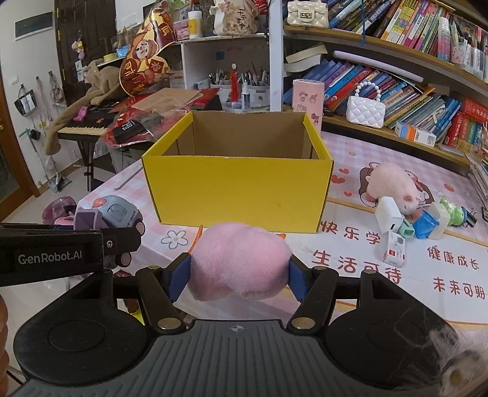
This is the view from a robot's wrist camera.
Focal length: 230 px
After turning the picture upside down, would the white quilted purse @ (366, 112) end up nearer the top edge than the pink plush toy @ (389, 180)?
no
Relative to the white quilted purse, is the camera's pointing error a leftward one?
yes
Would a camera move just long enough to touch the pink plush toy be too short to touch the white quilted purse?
yes
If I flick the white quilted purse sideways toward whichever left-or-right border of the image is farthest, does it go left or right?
left
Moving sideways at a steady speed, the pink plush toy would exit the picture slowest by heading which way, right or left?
left
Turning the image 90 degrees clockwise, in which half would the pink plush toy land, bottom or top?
bottom
